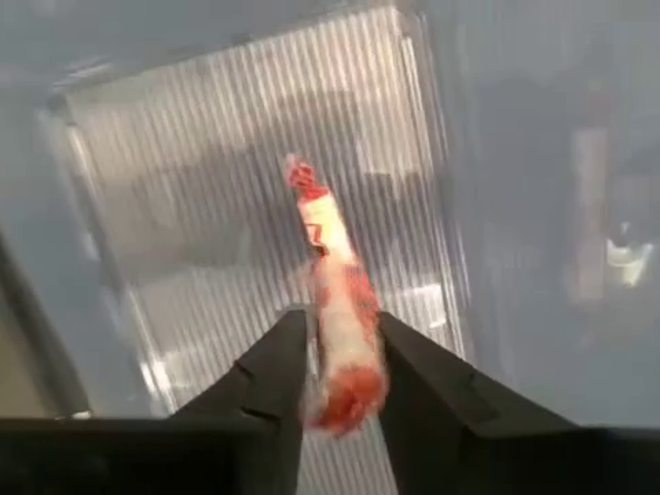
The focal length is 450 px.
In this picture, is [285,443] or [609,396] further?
[609,396]

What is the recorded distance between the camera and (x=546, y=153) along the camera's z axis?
0.154m

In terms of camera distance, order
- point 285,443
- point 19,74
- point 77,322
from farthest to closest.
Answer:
point 77,322 > point 19,74 > point 285,443

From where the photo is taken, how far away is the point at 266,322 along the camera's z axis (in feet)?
0.536

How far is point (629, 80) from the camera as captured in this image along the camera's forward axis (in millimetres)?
150

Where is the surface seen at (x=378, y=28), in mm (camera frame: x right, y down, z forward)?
(15, -69, 141)

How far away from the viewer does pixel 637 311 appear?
170 mm

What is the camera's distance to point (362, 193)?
0.153m

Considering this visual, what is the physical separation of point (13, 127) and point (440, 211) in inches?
5.84

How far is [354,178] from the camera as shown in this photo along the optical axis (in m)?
0.152

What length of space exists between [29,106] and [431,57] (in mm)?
133

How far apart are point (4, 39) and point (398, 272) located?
0.152 meters

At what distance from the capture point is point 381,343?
93 millimetres

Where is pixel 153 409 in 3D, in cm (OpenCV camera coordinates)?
(-7.0, 6.4, 17.1)

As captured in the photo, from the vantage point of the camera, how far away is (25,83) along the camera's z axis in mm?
140

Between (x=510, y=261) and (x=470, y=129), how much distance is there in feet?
0.161

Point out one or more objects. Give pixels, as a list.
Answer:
- pink-white stick [332,310]

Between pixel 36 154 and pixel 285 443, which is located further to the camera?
pixel 36 154
